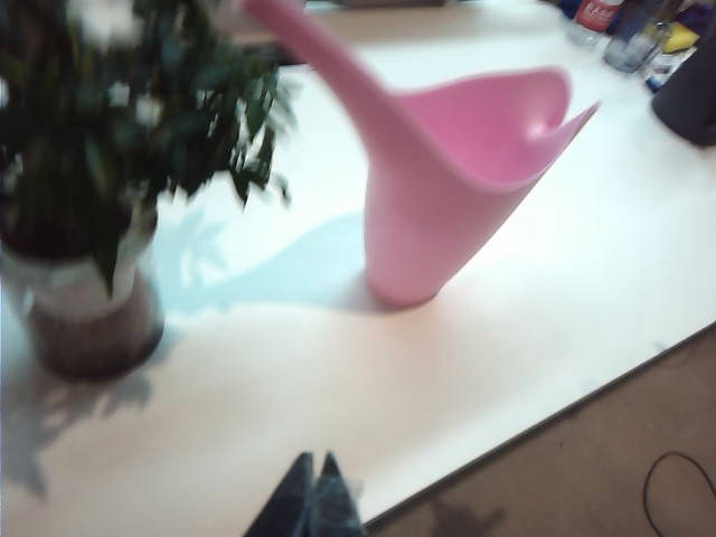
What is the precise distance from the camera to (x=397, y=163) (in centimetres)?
34.4

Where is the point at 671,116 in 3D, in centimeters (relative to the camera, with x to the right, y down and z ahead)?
(52.0, -26.2, 87.2)

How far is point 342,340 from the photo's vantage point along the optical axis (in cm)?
47.6

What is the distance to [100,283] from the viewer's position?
335mm

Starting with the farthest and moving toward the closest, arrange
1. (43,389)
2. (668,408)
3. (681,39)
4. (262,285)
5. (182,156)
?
(668,408)
(681,39)
(262,285)
(43,389)
(182,156)

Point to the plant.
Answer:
(100, 178)

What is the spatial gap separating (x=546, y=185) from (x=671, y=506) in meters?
1.006

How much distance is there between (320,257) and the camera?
0.531m

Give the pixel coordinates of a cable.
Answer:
(644,492)

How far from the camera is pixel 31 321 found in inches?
14.29

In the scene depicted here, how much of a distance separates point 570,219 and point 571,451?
826 millimetres

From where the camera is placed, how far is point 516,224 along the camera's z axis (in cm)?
63.4

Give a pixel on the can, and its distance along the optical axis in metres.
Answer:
(448, 190), 0.359 metres

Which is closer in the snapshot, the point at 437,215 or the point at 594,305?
the point at 437,215

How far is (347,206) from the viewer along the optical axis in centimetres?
58.6

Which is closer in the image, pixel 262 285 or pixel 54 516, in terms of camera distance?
pixel 54 516

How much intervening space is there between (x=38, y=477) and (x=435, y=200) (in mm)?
340

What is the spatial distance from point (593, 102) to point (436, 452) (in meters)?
0.715

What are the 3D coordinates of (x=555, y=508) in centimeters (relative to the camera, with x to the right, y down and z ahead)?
(43.0, 54.7, 117.0)

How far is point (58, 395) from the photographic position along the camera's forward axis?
390 mm
